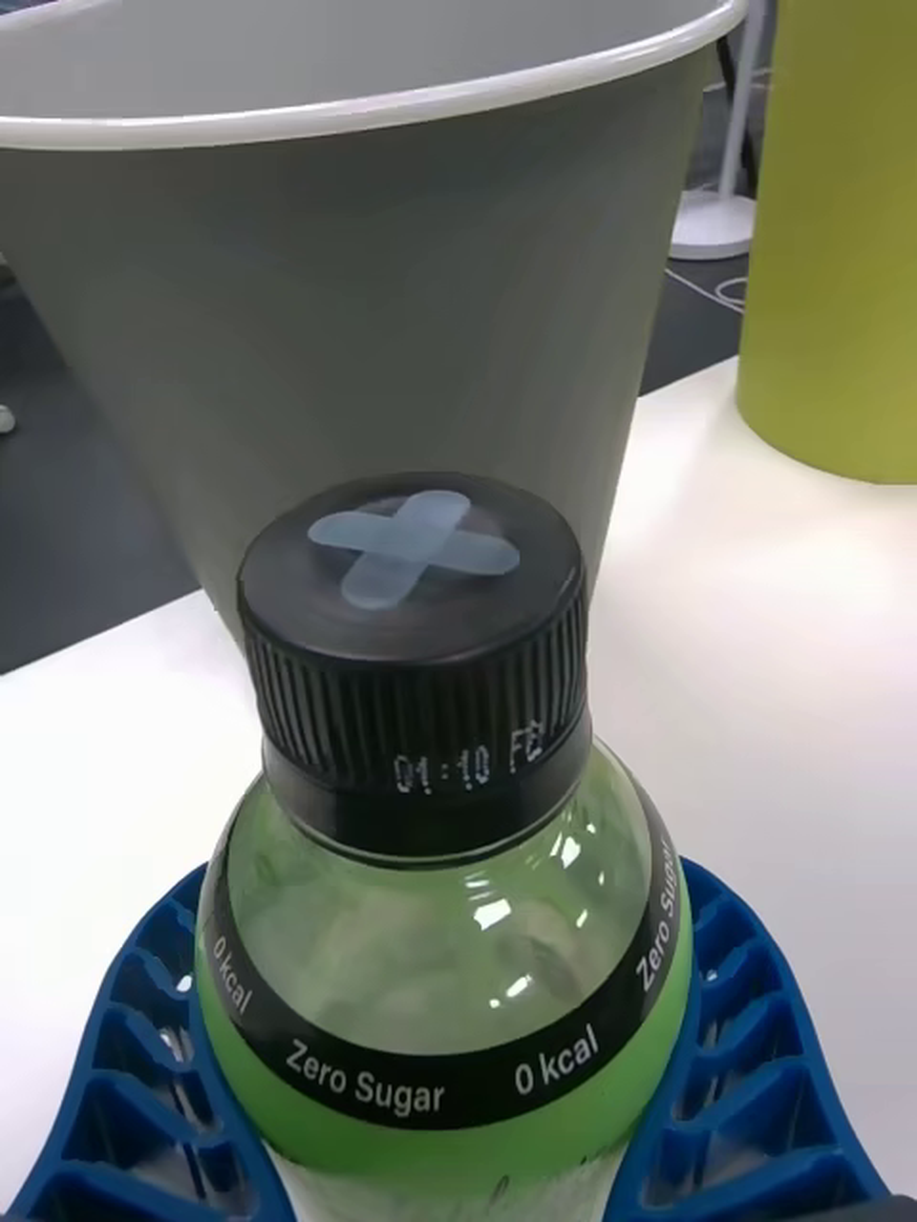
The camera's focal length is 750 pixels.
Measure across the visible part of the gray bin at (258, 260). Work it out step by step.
Real size ≈ 16.0 cm
Edges: (39, 312), (652, 312)
Size in the image = 652 - 39 = 613 px
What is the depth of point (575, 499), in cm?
23.4
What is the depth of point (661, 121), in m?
0.155
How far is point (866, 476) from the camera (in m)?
0.399
